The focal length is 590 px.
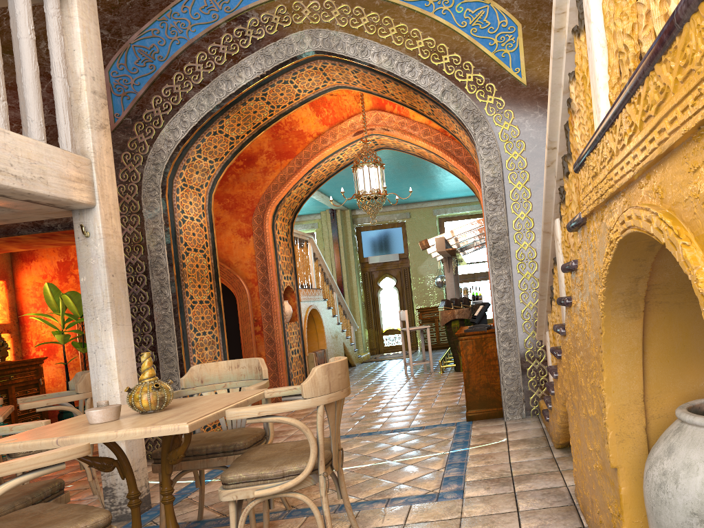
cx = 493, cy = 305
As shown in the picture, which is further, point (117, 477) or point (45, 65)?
point (45, 65)

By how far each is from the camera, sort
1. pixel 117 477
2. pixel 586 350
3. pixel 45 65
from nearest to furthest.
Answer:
pixel 586 350
pixel 117 477
pixel 45 65

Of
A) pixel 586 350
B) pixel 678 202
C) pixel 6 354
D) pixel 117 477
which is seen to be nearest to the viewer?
pixel 678 202

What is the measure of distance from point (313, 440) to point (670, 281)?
200 cm

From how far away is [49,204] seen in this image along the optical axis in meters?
4.27

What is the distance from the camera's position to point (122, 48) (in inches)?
260

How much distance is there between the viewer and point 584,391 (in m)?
3.11

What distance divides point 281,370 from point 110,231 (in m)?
5.45

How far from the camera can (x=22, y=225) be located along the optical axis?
6.66 m

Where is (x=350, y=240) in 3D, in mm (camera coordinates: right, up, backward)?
(-4233, 1940, -17290)

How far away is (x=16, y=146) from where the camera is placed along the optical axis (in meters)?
3.81

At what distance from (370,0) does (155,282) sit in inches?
156

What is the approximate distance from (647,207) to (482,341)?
5347mm

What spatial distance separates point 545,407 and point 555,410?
141 centimetres

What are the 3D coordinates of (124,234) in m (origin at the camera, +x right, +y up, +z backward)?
(-4.21, 0.82, -6.66)

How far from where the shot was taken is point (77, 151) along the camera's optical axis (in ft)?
14.9

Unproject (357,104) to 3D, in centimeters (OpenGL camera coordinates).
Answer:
(-228, 329, -959)

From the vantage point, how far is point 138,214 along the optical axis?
6.66 m

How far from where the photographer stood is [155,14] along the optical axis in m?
6.62

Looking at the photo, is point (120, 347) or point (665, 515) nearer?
point (665, 515)

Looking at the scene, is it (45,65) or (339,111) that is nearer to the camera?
(45,65)

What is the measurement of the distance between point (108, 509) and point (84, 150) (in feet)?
9.23

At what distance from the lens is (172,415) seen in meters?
3.06
